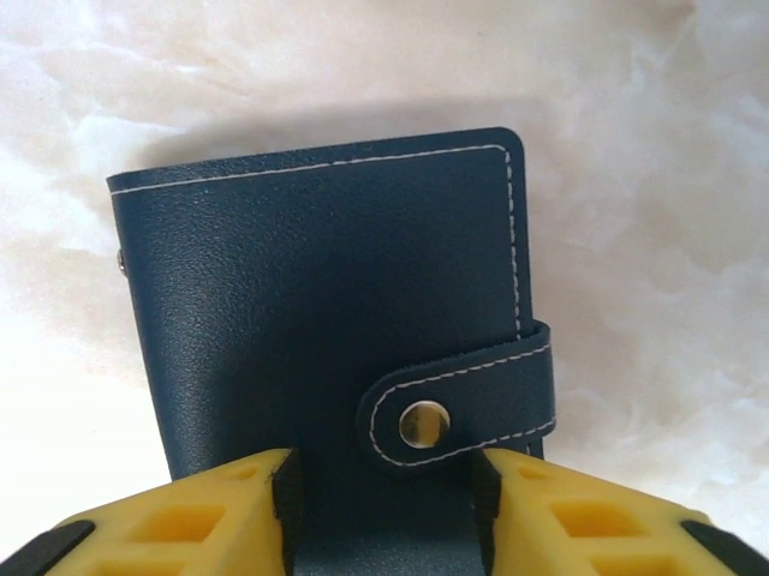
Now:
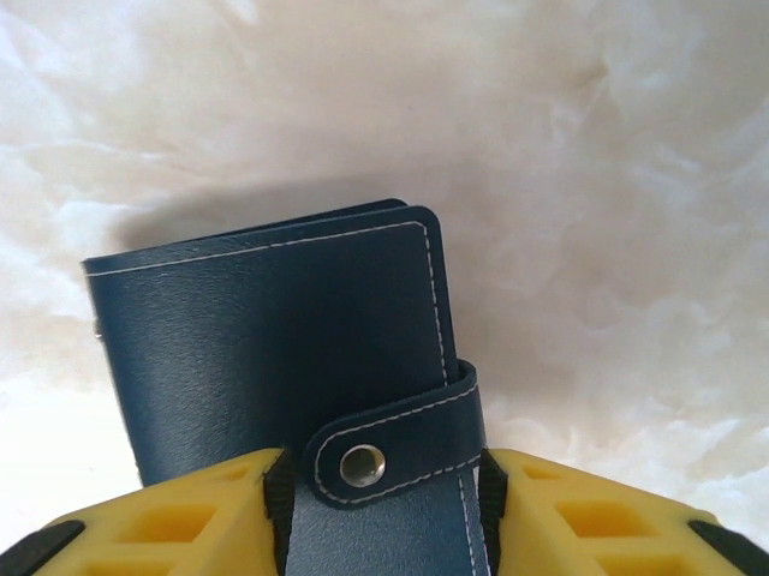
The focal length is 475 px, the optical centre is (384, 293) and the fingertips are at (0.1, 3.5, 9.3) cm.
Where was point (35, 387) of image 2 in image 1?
[38, 332]
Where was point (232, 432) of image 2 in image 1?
[275, 382]
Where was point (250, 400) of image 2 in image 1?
[299, 343]
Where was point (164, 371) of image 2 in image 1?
[199, 308]
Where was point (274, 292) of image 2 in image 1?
[333, 218]
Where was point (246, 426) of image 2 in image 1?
[293, 375]
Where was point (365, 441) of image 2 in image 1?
[428, 397]
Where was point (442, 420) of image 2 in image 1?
[513, 379]
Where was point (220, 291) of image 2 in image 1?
[271, 214]
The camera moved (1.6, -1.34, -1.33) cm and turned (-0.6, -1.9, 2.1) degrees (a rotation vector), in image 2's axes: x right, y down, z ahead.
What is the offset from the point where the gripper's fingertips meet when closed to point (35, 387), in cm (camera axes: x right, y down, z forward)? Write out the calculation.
Same point in image 1: (38, 332)
Lens distortion: small
Corrected for the turn = (38, 332) rotated by (0.6, 1.9, -2.1) degrees = (63, 338)
Disparity in y = 338 - 387 = -49 px
Pixels from centre = 338 - 293 = 45 px
Depth = (focal length · move down - pixels from centre · move ahead) / disparity = (475 · (-1.34) - 45 · (-1.33)) / (-49) = (-636.5 - (-59.85)) / (-49) = -576.65 / (-49) = 11.8 cm
Right of the camera = (x - centre x) · depth / focal length = (35 - 384) · 11.8 / 475 = -8.7 cm
Down from the camera = (y - centre y) · depth / focal length = (387 - 293) · 11.8 / 475 = 2.3 cm
Offset = (right, down, depth) - fingertips = (-8.7, 2.3, 11.8) - (0.1, 3.5, 9.3) = (-8.8, -1.2, 2.5) cm
Between the fingers? no
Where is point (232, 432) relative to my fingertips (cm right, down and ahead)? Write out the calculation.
Same point in image 1: (275, 382)
Lens distortion: small
Corrected for the turn = (275, 382) rotated by (0.6, 1.9, -2.1) degrees = (295, 380)
Disparity in x = 295 - 232 = 63 px
Pixels from centre = 295 - 384 = -89 px
Depth = (focal length · move right - pixels from centre · move ahead) / disparity = (475 · 1.6 - (-89) · (-1.33)) / 63 = (760 - 118.37) / 63 = 641.63 / 63 = 10.2 cm
Right of the camera = (x - centre x) · depth / focal length = (232 - 384) · 10.2 / 475 = -3.3 cm
Down from the camera = (y - centre y) · depth / focal length = (432 - 293) · 10.2 / 475 = 3.0 cm
Offset = (right, down, depth) - fingertips = (-3.3, 3.0, 10.2) - (0.1, 3.5, 9.3) = (-3.4, -0.5, 0.9) cm
Between the fingers? maybe
